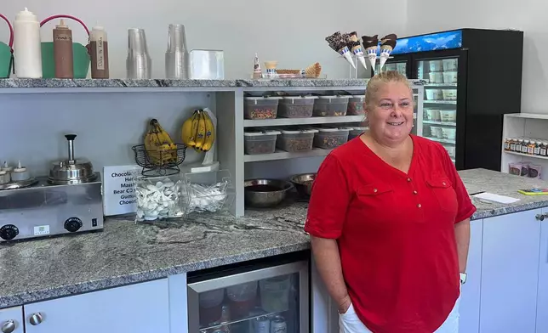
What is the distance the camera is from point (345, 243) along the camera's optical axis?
5.61 feet

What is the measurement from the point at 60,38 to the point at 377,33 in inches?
107

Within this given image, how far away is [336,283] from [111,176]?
1131 millimetres

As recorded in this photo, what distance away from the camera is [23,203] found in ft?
6.29

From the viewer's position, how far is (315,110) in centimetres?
248

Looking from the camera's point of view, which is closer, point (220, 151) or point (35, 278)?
point (35, 278)

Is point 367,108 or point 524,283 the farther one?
point 524,283

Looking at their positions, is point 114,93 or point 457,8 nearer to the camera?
point 114,93

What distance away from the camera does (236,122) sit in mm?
2227

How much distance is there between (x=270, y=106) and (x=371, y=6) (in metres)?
2.03

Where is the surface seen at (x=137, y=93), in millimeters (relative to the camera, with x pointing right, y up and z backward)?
(-628, 334, -2367)

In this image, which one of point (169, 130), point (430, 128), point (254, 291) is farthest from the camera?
point (430, 128)

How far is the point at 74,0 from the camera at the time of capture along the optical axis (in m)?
2.84

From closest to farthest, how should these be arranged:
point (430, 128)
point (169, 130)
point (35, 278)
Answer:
point (35, 278) < point (169, 130) < point (430, 128)

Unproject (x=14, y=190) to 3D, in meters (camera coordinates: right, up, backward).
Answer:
(-0.96, -0.09, -1.89)

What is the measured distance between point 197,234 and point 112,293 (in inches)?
19.3

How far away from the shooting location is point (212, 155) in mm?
2434

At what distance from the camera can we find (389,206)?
63.2 inches

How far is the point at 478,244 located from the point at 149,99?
162 centimetres

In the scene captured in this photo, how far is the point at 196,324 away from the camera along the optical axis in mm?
1785

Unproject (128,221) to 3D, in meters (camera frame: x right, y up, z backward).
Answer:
(-0.62, -0.24, -2.21)

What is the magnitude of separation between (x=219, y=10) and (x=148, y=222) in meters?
1.77

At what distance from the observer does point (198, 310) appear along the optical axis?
5.96 ft
